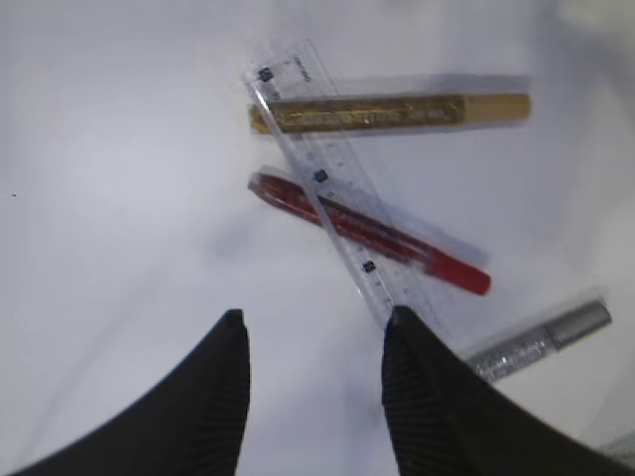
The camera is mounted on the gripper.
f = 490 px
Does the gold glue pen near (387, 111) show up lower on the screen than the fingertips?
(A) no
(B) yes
A
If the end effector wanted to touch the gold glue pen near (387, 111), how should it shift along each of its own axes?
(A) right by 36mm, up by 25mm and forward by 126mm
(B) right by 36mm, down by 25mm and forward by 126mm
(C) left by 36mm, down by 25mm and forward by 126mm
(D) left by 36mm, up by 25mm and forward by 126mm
A
